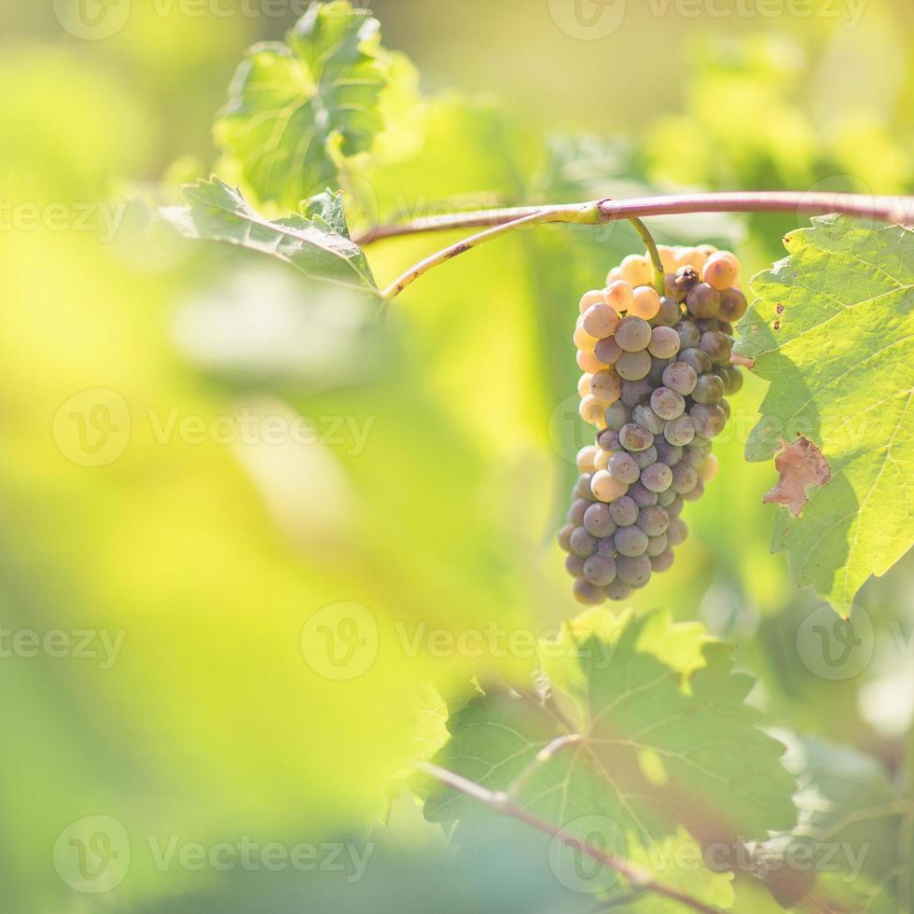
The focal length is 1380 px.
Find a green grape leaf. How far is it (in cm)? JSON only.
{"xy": [629, 748], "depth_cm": 53.7}
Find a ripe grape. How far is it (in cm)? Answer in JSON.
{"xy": [649, 412], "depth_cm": 47.6}
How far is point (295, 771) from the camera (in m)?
0.349
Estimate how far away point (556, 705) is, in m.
0.546
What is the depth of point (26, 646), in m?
0.380
